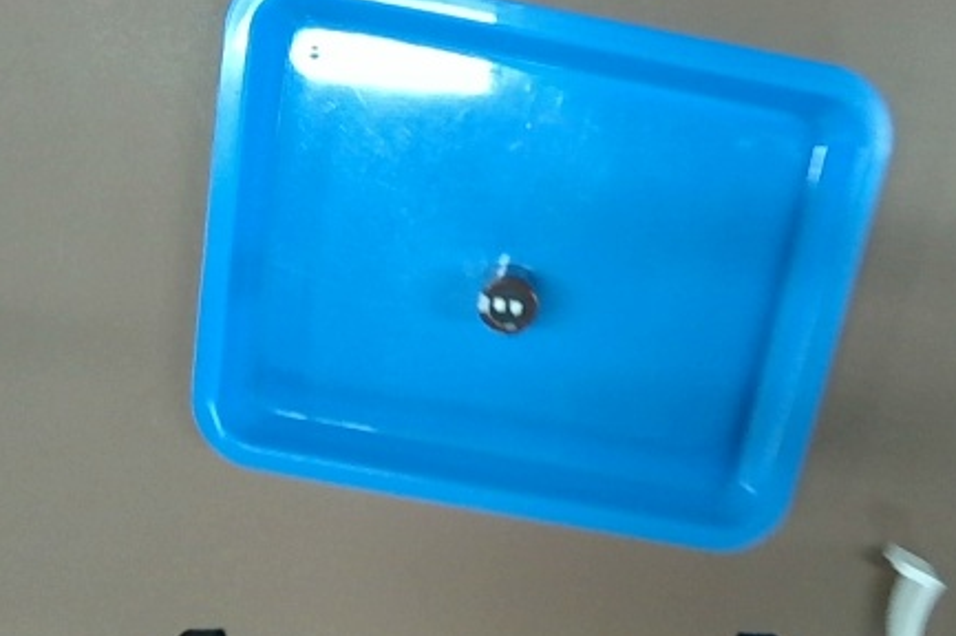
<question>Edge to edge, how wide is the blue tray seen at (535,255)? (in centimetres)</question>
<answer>33.3</answer>
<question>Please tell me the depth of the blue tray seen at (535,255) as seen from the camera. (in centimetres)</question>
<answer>46.7</answer>
